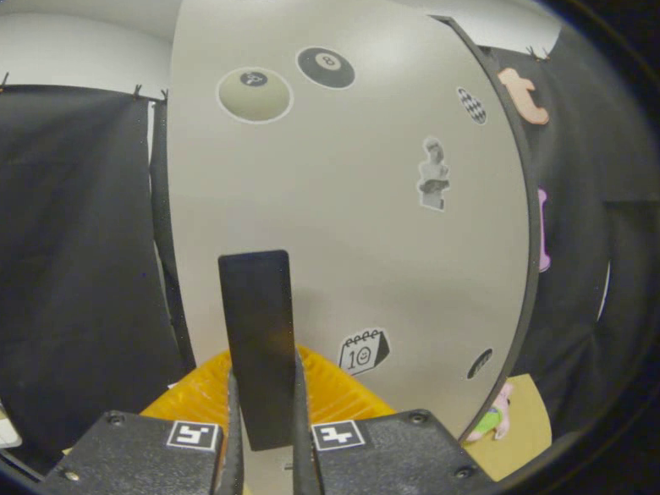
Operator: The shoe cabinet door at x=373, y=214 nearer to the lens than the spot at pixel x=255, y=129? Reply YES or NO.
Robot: NO
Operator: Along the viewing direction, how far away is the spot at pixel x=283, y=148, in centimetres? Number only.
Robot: 15.6
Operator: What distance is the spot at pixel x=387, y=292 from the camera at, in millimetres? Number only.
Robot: 183
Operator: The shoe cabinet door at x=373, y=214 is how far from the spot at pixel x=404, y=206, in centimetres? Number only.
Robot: 2.7
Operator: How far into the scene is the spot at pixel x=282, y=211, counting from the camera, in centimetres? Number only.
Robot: 15.6
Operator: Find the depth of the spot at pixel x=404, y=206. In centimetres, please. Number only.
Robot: 18.8
